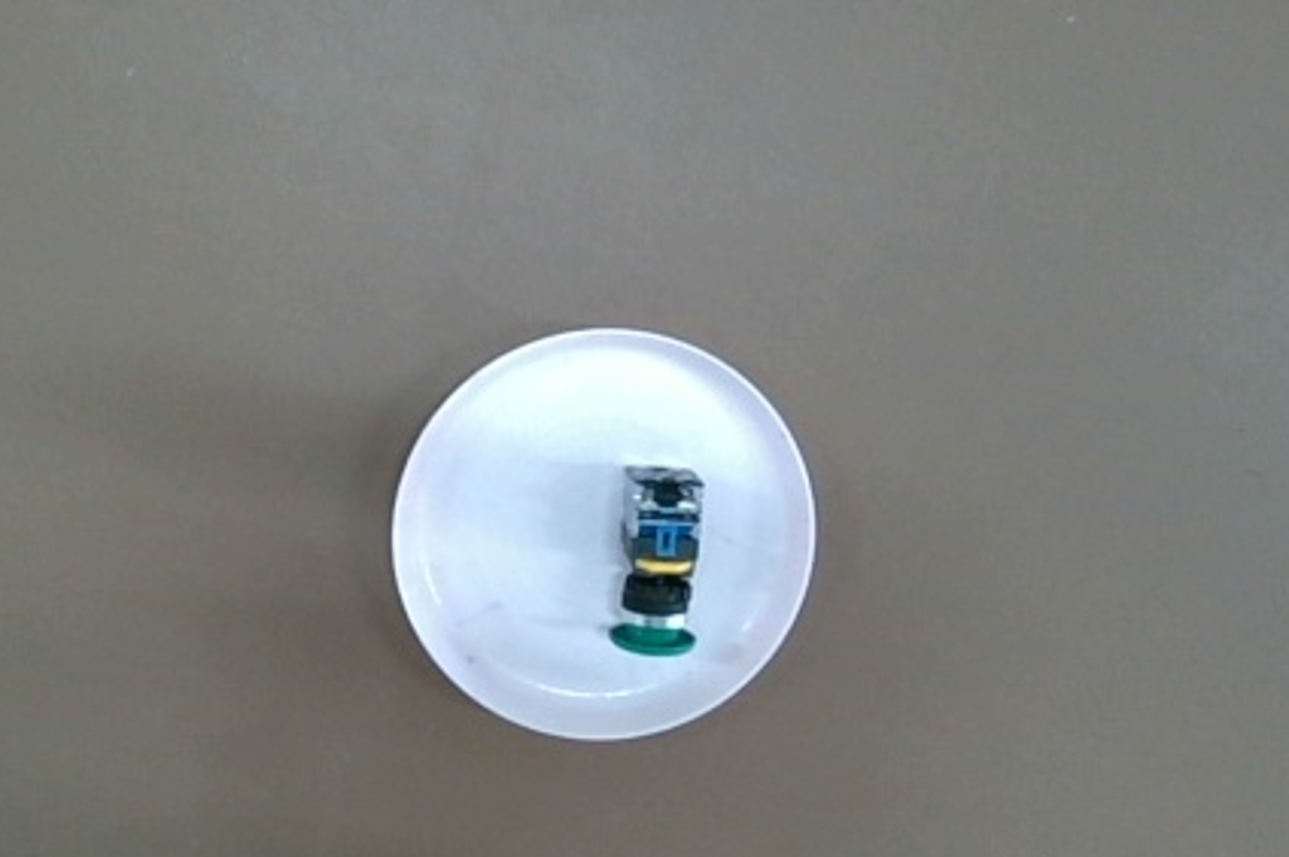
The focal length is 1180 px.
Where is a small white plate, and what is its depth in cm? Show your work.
Location: (512, 481)
Edge pixels: (455, 683), (751, 386)
Size in pixels = √((751 - 455)² + (683 - 386)²) = 419 px
True size ≈ 18.7 cm
Depth = focal length · true size / size in pixels = 1180 · 18.7 / 419 = 52.7 cm
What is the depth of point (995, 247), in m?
0.51
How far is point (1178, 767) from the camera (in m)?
0.56
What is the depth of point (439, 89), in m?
0.50
